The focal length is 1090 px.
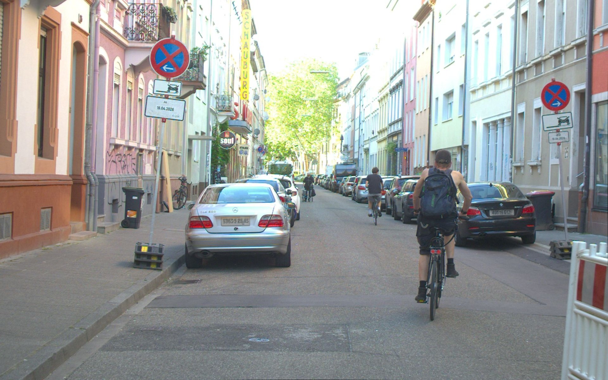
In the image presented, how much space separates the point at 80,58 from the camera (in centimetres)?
1997

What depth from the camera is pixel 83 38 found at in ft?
66.6

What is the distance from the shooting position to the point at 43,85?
17.2 m

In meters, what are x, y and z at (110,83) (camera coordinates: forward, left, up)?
(23.86, 4.22, 2.25)

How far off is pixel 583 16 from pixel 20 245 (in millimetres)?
19635

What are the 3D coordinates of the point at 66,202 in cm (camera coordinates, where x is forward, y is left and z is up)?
(1907, 414, -29)

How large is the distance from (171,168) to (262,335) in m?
25.3

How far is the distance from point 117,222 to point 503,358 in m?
15.4

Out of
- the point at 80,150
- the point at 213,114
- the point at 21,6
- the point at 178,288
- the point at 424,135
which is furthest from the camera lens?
the point at 424,135

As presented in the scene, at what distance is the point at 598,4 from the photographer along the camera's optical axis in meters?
29.6

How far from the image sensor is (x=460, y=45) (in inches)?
2154

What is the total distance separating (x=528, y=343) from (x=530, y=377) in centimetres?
174

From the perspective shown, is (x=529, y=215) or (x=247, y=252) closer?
(x=247, y=252)

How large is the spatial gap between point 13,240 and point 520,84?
1058 inches

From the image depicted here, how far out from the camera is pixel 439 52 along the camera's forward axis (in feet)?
200

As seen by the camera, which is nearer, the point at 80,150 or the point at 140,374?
the point at 140,374

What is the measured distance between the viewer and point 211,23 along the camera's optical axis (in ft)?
160

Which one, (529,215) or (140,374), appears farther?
(529,215)

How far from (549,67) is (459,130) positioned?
694 inches

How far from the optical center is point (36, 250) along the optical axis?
16.9 m

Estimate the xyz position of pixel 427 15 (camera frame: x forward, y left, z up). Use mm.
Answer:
(65723, -7572, 10271)

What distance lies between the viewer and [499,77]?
42967 mm

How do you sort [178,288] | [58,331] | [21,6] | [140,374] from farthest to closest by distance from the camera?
1. [21,6]
2. [178,288]
3. [58,331]
4. [140,374]
